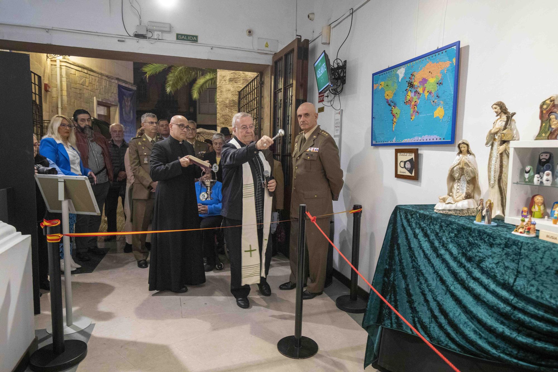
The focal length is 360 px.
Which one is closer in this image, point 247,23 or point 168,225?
point 168,225

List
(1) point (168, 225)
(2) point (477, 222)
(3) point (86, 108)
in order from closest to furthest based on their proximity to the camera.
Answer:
1. (2) point (477, 222)
2. (1) point (168, 225)
3. (3) point (86, 108)

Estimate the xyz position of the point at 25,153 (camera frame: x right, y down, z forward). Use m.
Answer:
(-1.89, -0.24, 2.67)

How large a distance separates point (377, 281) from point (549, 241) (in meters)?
1.05

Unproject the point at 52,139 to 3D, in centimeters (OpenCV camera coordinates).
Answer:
(-231, -47, 366)

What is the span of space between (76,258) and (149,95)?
46.4 feet

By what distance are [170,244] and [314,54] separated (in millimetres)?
2848

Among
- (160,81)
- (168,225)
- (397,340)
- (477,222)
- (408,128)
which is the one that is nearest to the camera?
(477,222)

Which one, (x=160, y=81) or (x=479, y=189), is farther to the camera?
(x=160, y=81)

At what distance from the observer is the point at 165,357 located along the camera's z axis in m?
2.39

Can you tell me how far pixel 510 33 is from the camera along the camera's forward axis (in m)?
1.96

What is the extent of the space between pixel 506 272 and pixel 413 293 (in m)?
0.61

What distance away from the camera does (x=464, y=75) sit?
228 cm

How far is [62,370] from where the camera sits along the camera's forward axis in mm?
2215

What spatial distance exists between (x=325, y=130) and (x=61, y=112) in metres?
7.66

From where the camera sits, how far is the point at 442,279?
190 cm

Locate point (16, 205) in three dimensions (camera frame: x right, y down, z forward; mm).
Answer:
(-1953, 147, 2658)

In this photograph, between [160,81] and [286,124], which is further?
[160,81]

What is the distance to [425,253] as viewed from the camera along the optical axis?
2016 mm

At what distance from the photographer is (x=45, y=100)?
820 cm

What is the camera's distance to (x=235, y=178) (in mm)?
3135

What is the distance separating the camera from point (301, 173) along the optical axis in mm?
3369

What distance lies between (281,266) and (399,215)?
2.40 metres
